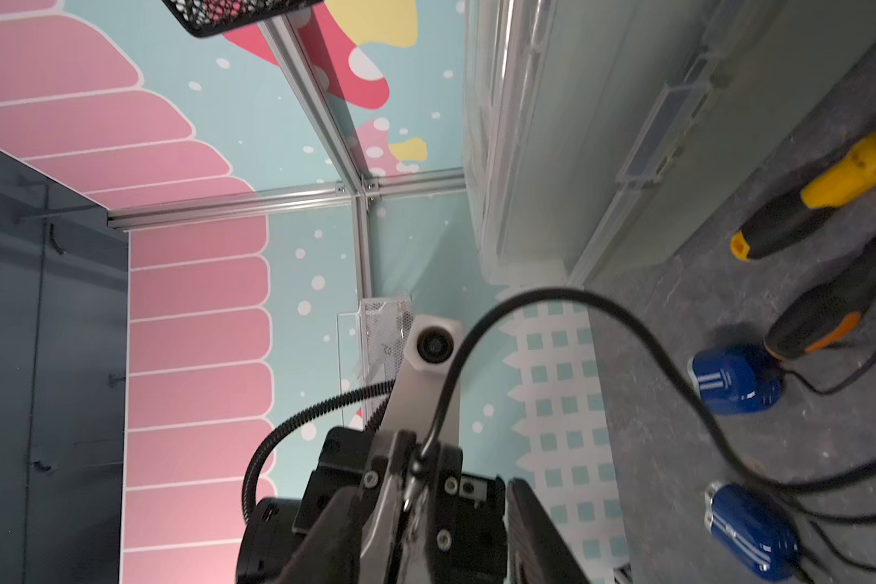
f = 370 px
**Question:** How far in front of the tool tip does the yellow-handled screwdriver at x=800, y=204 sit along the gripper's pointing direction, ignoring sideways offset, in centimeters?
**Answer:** 18.4 cm

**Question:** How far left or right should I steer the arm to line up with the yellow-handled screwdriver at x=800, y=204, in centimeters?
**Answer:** 24.3 cm to the right

